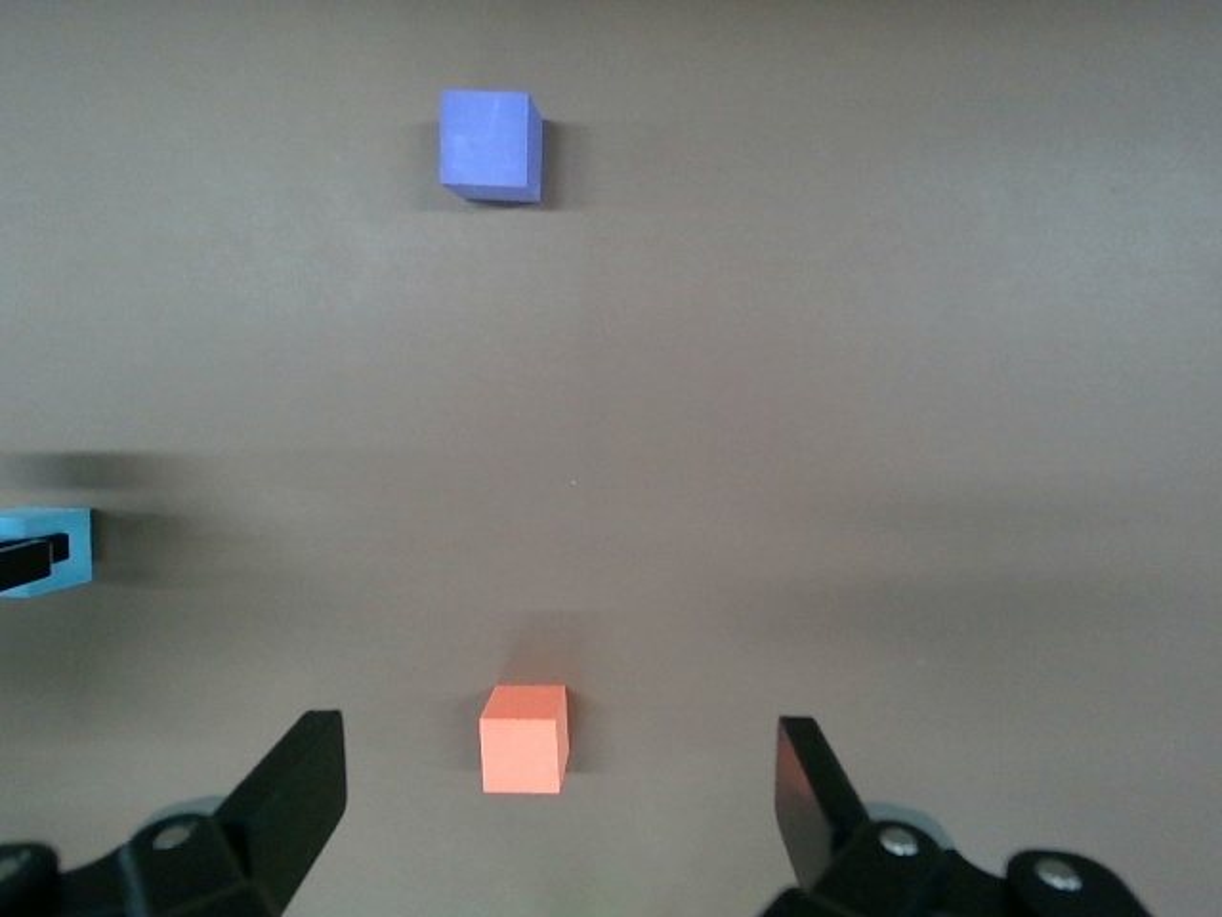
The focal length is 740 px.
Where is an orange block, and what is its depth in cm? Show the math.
Location: (524, 738)
Endpoints: (524, 684), (524, 793)
Span in pixels = 793 - 684 = 109 px
True span ~ 8.4 cm
Depth = focal length * true span / span in pixels = 740 * 8.4 / 109 = 57.0 cm
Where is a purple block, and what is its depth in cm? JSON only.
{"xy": [489, 146], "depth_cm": 49.5}
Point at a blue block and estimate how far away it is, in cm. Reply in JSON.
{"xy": [81, 543], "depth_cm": 59.4}
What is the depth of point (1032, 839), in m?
0.630
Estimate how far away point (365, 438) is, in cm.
59.8
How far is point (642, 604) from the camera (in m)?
0.611
